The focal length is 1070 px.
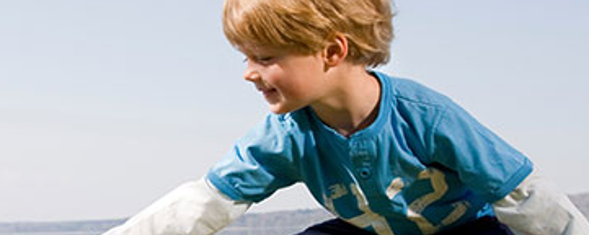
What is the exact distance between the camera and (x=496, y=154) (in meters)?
3.09

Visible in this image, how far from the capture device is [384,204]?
126 inches

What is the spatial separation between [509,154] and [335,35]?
0.61 m

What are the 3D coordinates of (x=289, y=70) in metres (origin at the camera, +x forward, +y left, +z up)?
(3.01, 0.01, 0.13)

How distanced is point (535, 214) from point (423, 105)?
17.5 inches

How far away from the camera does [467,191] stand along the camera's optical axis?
324cm

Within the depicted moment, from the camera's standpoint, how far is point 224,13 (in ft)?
10.4

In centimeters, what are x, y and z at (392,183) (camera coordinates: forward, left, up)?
(315, -29, -19)

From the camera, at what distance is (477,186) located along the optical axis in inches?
122

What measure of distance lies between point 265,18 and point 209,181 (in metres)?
0.57

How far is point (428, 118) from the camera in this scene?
310 cm

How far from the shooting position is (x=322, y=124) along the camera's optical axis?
3.18m

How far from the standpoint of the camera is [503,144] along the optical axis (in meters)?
3.14

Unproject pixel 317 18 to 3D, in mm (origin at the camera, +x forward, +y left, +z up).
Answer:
(2997, -62, 274)

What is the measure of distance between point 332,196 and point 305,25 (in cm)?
57

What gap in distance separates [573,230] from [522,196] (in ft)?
0.56

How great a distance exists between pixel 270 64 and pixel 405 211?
0.61 metres

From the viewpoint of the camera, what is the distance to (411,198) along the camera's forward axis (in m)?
3.19
